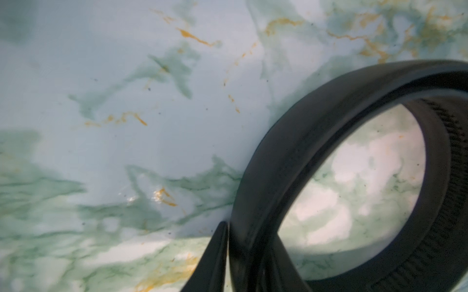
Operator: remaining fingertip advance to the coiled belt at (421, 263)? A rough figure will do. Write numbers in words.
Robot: one centimetre
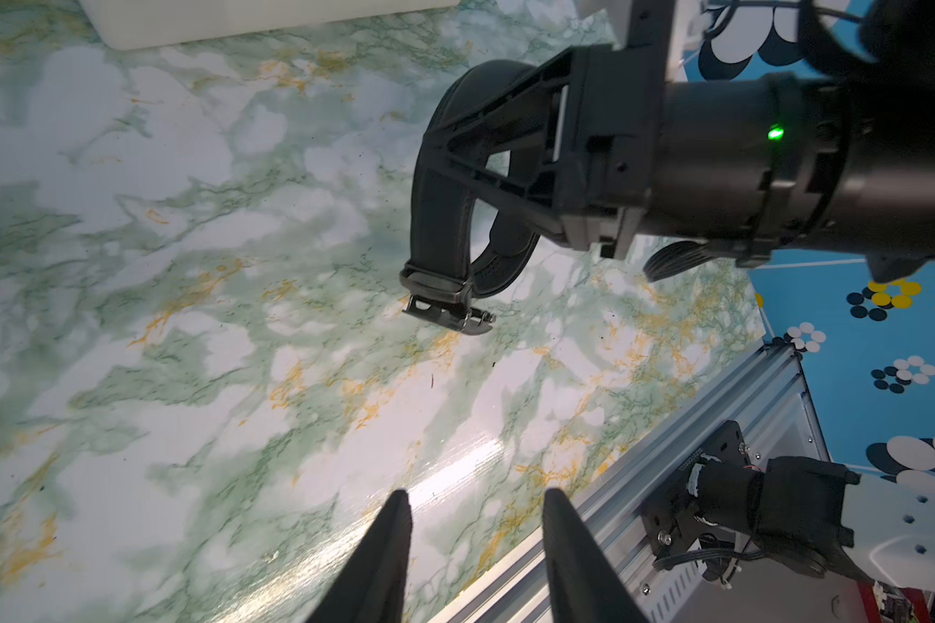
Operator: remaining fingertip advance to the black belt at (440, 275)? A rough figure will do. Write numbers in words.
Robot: twelve centimetres
